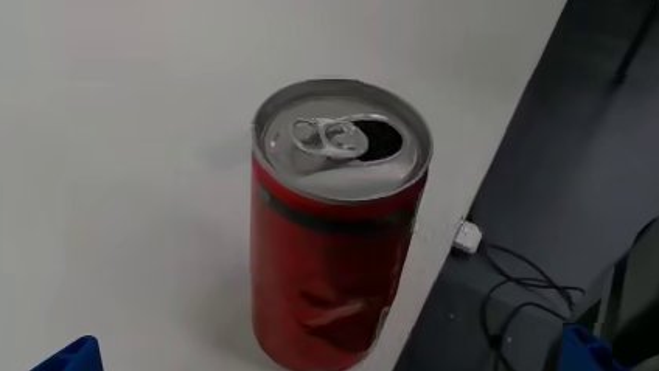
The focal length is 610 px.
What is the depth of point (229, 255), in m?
0.267
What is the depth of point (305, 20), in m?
0.408
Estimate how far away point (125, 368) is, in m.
0.226
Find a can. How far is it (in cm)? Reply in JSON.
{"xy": [338, 193], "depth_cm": 16.3}
